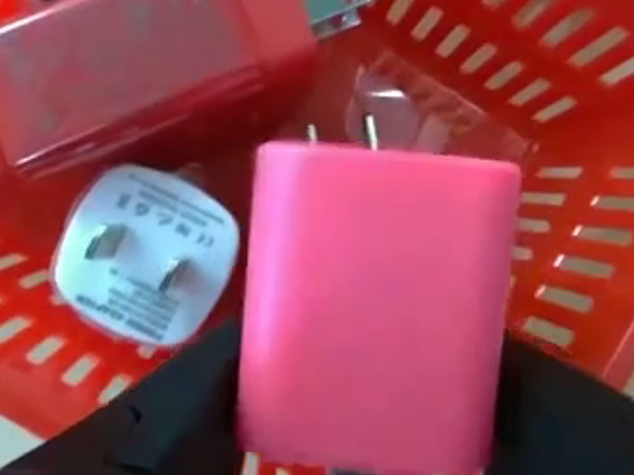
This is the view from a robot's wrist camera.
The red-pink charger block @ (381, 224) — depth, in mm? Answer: 72
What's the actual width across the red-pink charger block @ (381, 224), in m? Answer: 0.031
